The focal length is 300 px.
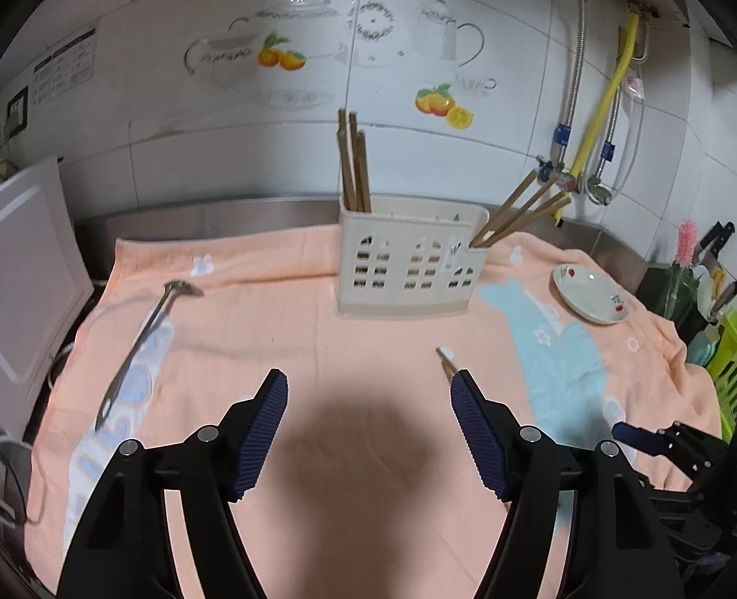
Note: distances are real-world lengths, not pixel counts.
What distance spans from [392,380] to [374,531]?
0.532ft

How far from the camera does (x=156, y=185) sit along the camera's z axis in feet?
1.122

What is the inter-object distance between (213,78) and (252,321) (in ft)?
1.107

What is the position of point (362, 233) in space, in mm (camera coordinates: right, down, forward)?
(-7, -70, 310)

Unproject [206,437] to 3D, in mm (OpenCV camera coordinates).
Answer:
(-46, 39, 69)

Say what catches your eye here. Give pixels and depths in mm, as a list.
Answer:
- white holder [407, 262]: 340 mm
- small dish [592, 296]: 486 mm
- metal ladle [143, 336]: 281 mm
- peach towel [280, 324]: 354 mm
- loose chopstick [446, 360]: 339 mm

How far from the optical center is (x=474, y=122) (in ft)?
1.270

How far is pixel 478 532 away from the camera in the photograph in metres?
0.181

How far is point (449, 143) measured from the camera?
40.7cm

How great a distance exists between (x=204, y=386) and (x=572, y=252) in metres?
0.699

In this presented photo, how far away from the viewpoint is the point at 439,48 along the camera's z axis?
303 millimetres

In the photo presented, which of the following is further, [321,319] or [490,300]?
[490,300]

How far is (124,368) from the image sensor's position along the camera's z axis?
0.799ft

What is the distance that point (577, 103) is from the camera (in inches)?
14.34

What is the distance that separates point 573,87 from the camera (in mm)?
316

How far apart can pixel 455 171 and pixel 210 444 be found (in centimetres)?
48.6

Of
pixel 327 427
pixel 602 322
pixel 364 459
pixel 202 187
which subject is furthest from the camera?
pixel 602 322

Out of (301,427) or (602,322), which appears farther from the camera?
(602,322)
